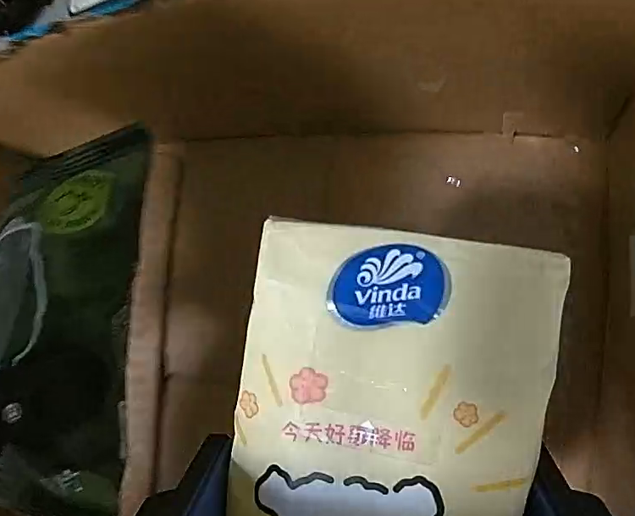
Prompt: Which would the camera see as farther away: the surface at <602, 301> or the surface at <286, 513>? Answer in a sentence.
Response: Comparing the surface at <286, 513> and the surface at <602, 301>, the more distant object is the surface at <602, 301>.

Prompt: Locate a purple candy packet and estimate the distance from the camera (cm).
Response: There isn't a purple candy packet in this view.

